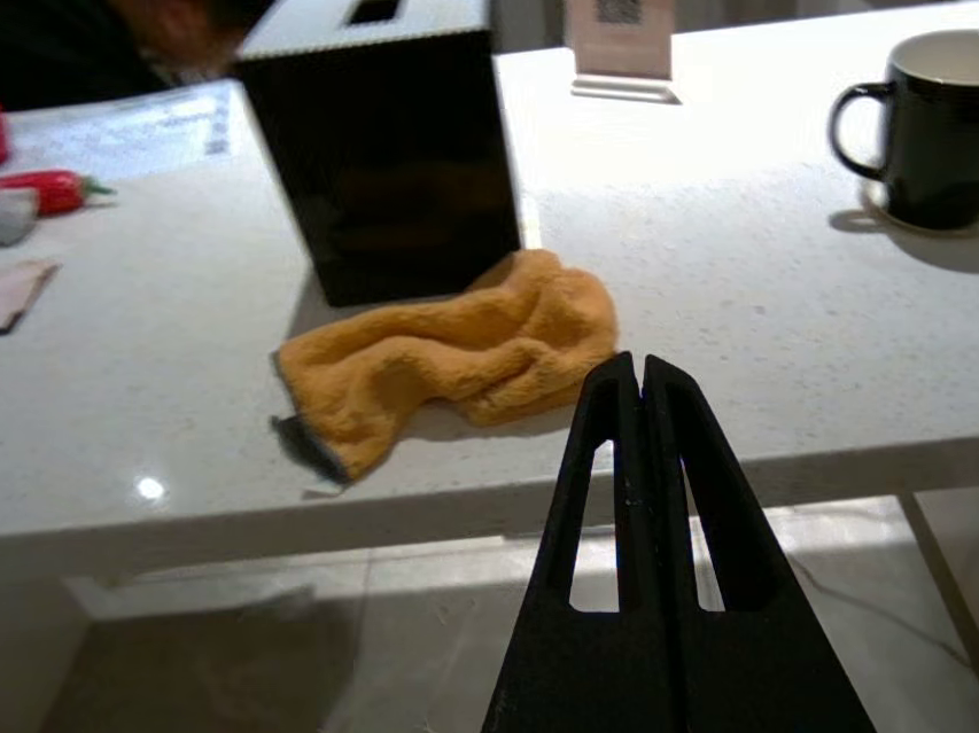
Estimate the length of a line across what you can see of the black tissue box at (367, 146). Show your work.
True size ≈ 12.5 cm
Opposite edges: (272, 162), (504, 125)
Apparent size = √((504 − 272)² + (162 − 125)²) = 235 px
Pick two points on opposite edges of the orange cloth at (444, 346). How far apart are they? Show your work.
True size ≈ 6.9 cm
Opposite edges: (427, 301), (475, 426)
Apparent size = √((475 − 427)² + (426 − 301)²) = 134 px
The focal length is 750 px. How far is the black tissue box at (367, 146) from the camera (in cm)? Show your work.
Depth = focal length × true size / apparent size = 750 × 12.5 / 235 = 39.9 cm
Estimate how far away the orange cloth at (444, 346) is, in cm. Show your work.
Depth = focal length × true size / apparent size = 750 × 6.9 / 134 = 38.6 cm
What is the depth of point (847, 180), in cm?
53.2
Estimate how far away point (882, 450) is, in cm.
35.2
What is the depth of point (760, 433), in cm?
36.2
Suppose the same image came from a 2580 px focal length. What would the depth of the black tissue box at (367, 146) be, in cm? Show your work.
Depth = focal length × true size / apparent size = 2580 × 12.5 / 235 = 137.2 cm
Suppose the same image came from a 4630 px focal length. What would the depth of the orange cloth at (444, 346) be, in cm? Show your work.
Depth = focal length × true size / apparent size = 4630 × 6.9 / 134 = 238.4 cm
